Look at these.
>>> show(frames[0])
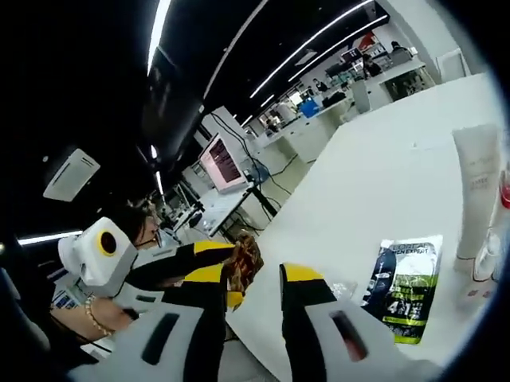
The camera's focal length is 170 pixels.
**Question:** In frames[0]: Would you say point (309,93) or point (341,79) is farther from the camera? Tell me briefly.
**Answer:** I think point (309,93).

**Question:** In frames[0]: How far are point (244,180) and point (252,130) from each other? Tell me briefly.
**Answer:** Looks like 5.28 m.

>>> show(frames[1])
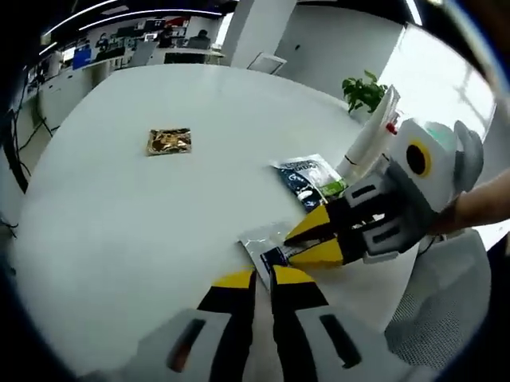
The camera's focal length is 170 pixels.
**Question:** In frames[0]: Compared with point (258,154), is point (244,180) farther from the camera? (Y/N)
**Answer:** N.

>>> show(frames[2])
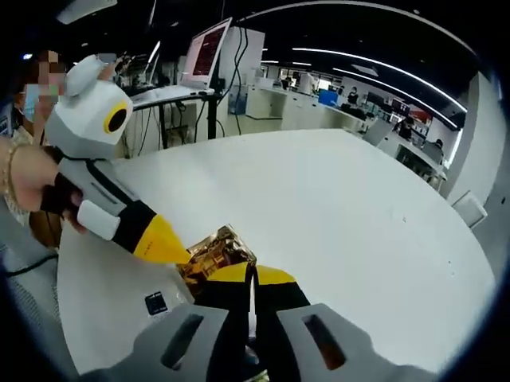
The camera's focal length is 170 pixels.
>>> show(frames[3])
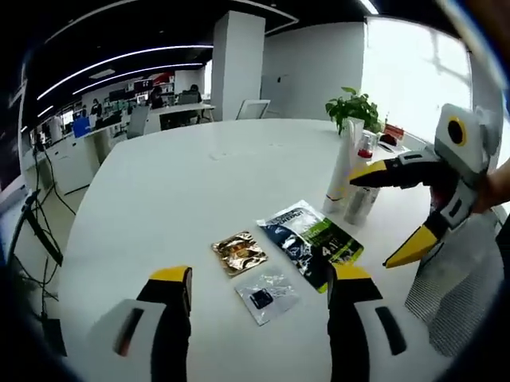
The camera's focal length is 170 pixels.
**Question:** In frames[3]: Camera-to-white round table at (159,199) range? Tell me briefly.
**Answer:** That's 0.32 m.

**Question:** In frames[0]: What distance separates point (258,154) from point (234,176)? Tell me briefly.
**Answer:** Around 3.15 m.

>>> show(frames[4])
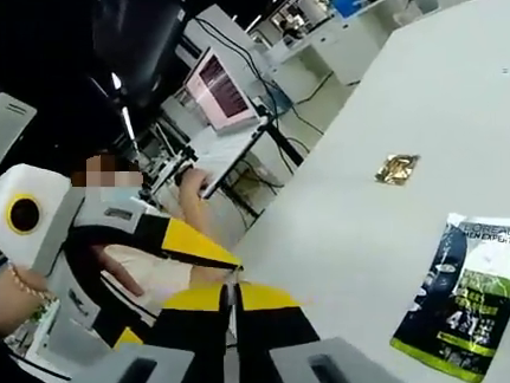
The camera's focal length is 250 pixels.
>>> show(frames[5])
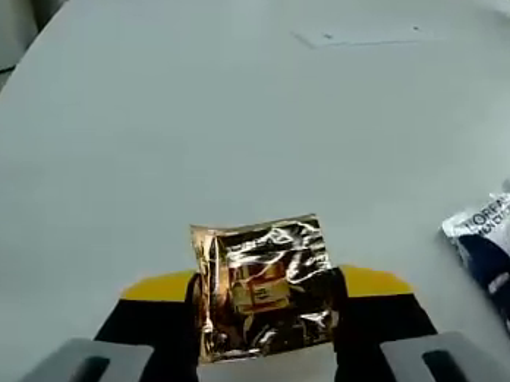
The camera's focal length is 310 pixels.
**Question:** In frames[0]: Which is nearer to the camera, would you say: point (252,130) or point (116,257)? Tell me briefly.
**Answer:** Point (116,257).

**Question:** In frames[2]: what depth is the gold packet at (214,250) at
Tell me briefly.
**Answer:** Roughly 0.13 m from the viewpoint.

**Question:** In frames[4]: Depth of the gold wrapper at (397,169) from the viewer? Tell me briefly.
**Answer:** It's 0.36 m away.

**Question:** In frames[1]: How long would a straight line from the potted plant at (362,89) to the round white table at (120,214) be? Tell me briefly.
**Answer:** Straight line: 1.13 m.

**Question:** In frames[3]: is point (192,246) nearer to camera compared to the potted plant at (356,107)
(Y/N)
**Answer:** Y.

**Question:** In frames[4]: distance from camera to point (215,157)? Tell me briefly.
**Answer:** Its depth is about 0.73 m.

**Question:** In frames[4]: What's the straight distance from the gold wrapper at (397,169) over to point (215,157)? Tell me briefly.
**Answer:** I get 0.51 m.

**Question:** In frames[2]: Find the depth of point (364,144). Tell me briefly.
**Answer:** I'd say 0.68 m.

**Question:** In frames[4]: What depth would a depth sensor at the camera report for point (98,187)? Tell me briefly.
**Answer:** I'd say 0.17 m.

